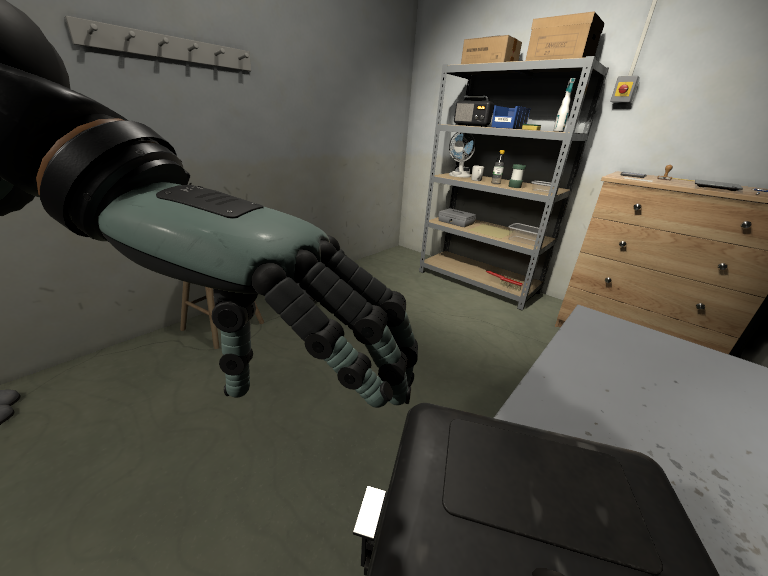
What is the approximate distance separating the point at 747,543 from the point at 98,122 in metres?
0.691

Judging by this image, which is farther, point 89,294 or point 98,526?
point 89,294

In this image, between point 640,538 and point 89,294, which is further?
point 89,294

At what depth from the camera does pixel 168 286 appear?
6.193ft

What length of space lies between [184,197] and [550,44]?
237.1 centimetres

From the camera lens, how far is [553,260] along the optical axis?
250.1 cm

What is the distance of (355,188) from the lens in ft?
8.949

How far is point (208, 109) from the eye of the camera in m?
1.744

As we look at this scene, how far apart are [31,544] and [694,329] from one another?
109.04 inches

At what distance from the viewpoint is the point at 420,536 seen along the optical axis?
20.2cm

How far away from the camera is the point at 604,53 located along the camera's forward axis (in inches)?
77.03

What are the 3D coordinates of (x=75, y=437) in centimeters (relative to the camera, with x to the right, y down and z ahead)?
(-118.5, 57.4, 127.8)

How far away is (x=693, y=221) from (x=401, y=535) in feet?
6.780

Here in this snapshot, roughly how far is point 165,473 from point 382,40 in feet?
9.427

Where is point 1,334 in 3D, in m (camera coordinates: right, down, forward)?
(-1.653, 0.201, 1.438)

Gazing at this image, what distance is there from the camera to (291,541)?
3.305 feet

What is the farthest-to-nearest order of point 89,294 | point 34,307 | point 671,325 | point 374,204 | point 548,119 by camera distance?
point 374,204 > point 548,119 > point 671,325 > point 89,294 > point 34,307

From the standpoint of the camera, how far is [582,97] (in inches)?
69.53

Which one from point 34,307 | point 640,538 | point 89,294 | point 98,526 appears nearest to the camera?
point 640,538

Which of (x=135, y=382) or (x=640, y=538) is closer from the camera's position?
(x=640, y=538)

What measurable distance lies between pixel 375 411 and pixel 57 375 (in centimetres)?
150.2

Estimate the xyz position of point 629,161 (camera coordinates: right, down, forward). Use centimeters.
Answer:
(150.1, -77.3, 203.3)

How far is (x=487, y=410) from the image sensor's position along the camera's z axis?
151.5cm
